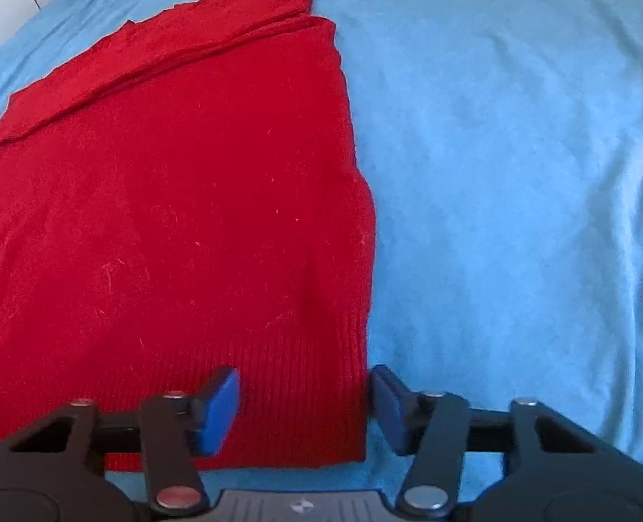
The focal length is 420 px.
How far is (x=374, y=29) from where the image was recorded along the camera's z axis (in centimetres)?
34.9

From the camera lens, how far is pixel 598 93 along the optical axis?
248 millimetres

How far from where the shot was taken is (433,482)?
60 mm

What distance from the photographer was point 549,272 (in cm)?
18.1

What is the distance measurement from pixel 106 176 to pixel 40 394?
0.176m

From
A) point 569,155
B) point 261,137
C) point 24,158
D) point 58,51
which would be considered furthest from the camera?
point 58,51

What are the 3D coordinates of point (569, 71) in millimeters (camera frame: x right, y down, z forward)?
(199, -153, 268)

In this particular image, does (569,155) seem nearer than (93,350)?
No

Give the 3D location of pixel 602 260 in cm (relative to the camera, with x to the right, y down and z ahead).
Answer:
(14.0, -0.2, 17.5)

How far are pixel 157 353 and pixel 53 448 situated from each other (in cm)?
9.8

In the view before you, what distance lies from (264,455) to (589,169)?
0.753ft

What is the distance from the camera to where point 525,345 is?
16.4 centimetres

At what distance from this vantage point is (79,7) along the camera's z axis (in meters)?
0.795

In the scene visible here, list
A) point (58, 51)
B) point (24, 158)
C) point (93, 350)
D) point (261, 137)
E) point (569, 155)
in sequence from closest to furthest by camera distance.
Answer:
point (93, 350)
point (569, 155)
point (261, 137)
point (24, 158)
point (58, 51)

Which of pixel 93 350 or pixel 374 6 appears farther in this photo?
pixel 374 6

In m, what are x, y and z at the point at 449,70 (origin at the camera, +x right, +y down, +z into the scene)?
(0.099, -0.148, 0.291)

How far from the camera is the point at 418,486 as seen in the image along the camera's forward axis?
60mm

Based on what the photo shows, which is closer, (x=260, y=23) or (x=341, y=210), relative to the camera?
(x=341, y=210)

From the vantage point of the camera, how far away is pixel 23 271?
0.231 meters

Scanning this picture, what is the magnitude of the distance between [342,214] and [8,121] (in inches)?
19.44

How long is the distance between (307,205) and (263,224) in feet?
0.077

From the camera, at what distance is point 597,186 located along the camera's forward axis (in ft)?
0.657

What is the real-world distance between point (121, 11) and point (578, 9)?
74.3cm
